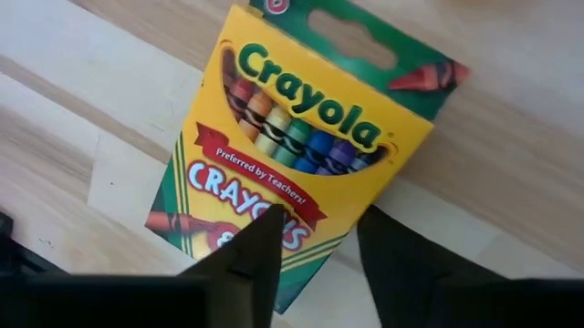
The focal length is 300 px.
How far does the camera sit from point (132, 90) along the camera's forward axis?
116 millimetres

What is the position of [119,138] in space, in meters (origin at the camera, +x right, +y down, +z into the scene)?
(-0.073, -0.012, 0.124)

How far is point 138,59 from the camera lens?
0.111m

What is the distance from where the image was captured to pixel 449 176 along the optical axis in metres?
0.100

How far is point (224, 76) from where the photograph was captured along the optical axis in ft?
0.310

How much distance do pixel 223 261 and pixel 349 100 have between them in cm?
5.6

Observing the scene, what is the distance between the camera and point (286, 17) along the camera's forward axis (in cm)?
9.5

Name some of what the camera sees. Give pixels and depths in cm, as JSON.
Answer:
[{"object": "crayon box", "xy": [273, 197], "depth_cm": 10.3}]

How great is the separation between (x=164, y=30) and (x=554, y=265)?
159mm

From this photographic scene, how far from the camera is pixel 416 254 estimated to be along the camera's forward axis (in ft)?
0.221

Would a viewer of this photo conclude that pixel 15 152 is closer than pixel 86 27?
No

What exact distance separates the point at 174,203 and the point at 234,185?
0.028 metres

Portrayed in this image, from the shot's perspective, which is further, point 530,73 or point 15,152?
point 15,152

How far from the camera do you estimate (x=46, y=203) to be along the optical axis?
14.6 centimetres

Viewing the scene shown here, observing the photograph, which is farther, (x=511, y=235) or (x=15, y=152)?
(x=15, y=152)

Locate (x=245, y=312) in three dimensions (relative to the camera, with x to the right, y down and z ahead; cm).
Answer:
(-0.9, 2.6, 5.3)

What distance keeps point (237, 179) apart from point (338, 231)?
0.040 m

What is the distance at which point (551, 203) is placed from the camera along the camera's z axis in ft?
0.312
